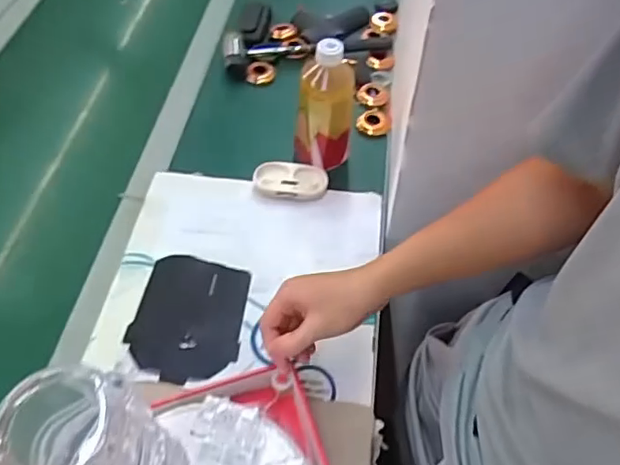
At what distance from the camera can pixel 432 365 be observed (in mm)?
566

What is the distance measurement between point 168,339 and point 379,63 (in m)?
0.542

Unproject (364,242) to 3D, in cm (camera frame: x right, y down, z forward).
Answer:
(7.0, 1.2, 70.5)

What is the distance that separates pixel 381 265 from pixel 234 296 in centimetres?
21.6

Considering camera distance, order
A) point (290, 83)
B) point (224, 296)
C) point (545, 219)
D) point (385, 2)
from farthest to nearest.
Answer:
point (385, 2)
point (290, 83)
point (224, 296)
point (545, 219)

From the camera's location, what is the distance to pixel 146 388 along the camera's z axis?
0.586m

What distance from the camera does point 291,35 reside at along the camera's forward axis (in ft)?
2.972

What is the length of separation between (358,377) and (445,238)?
200 mm

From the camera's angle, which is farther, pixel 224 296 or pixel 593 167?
pixel 224 296

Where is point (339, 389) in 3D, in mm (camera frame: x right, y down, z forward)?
(31, 164, 592)

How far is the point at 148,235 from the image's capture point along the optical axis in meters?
0.690

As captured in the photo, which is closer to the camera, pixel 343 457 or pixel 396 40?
pixel 343 457

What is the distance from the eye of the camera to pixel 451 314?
772 millimetres

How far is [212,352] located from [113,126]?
1147 mm

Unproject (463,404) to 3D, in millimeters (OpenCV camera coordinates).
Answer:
(134, 150, 488)

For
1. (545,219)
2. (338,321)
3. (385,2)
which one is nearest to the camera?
(545,219)

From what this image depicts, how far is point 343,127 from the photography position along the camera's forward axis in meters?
0.714

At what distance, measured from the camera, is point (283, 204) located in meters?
0.718

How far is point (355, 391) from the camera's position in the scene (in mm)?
592

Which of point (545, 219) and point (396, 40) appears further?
point (396, 40)

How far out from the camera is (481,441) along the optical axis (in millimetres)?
444

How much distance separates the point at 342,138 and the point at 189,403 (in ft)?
1.268

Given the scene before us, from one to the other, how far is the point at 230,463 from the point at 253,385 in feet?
0.264
